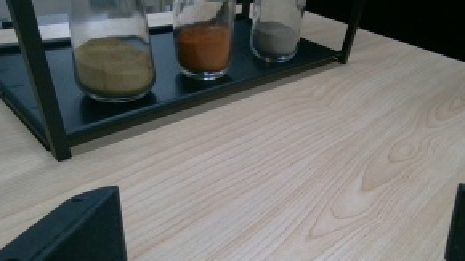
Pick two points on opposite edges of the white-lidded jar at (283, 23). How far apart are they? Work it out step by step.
Physical span ≈ 5.7 cm
Opposite edges: (253, 20), (301, 25)
Apparent span = √((301 − 253)² + (25 − 20)²) = 48 px
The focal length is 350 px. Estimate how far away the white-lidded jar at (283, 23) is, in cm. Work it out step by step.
Depth = focal length × physical span ÷ apparent span = 350 × 5.7 ÷ 48 = 41.6 cm
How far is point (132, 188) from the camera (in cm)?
23.4
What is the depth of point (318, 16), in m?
0.73
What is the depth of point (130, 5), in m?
0.27
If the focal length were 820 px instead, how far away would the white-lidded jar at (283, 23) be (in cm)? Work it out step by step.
Depth = focal length × physical span ÷ apparent span = 820 × 5.7 ÷ 48 = 97.4 cm
